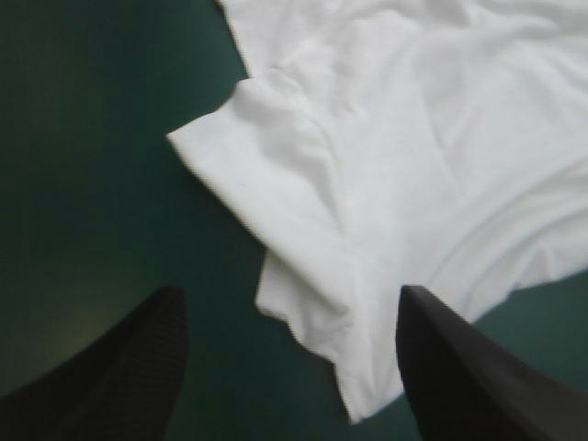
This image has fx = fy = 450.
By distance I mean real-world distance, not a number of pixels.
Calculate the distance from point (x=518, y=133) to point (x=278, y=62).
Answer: 0.194 metres.
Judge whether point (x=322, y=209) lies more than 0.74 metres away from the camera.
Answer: Nope.
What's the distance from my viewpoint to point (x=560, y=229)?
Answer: 0.341 metres.
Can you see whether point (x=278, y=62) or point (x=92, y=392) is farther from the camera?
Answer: Point (x=278, y=62).
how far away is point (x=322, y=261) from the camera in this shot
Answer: 0.335 metres.
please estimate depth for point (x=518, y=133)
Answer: 0.354 metres.
